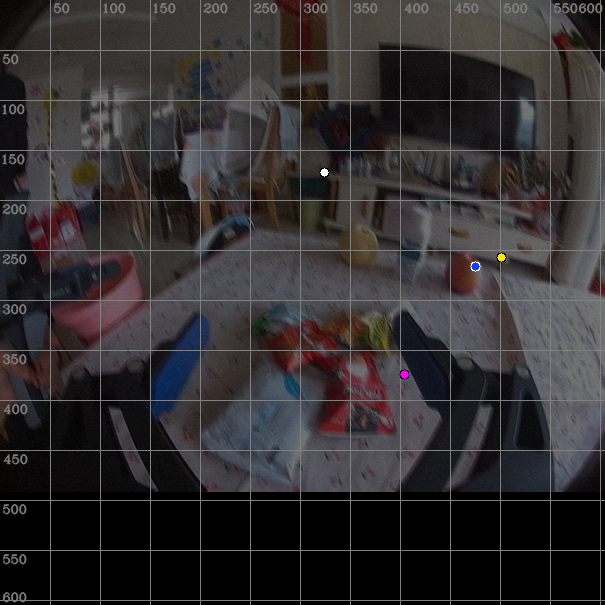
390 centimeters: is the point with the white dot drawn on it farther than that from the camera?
Nope.
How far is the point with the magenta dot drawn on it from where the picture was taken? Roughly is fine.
It's 23 centimeters away.
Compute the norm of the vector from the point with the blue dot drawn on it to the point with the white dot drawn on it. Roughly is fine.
Around 137 centimeters, point to point.
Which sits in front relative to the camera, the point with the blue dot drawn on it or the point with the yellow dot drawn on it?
The point with the blue dot drawn on it is in front.
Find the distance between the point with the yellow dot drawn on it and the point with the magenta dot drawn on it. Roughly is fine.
About 152 centimeters, straight-line.
